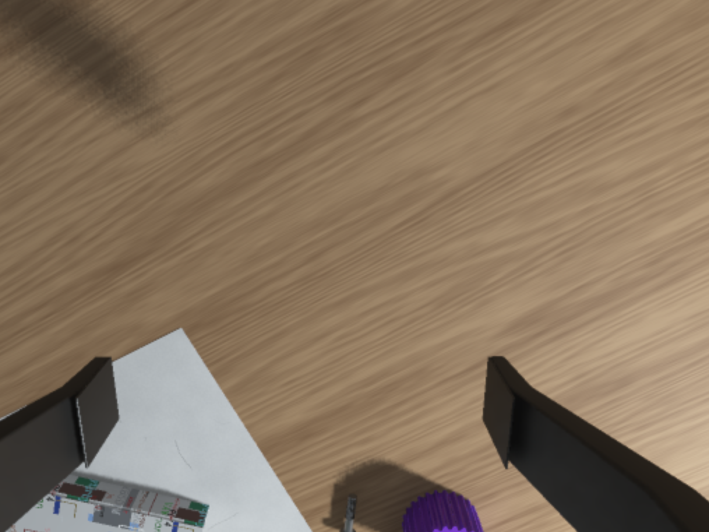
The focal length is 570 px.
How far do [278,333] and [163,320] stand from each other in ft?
0.154

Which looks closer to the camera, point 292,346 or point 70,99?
point 70,99

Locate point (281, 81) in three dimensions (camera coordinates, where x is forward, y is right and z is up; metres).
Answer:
(0.206, -0.026, 0.066)

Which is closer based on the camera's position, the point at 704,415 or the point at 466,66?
the point at 466,66

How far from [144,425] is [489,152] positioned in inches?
7.12

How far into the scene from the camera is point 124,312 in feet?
0.748

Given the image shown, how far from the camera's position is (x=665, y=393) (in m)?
0.246

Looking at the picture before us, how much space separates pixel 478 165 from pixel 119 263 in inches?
5.65

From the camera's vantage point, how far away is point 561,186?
0.220 meters

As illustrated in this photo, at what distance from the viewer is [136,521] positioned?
0.241m

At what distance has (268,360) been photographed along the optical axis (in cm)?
23.6

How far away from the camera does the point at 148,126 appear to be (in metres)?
0.208

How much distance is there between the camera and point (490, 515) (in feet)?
0.858

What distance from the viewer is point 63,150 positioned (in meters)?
0.209

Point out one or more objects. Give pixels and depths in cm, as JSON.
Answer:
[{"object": "bolt", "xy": [348, 528], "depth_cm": 25.4}, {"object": "gear", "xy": [443, 529], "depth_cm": 23.5}]

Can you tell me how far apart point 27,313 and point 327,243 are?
126 mm

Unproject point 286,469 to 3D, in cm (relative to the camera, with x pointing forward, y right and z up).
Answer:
(25.1, -3.0, -9.0)
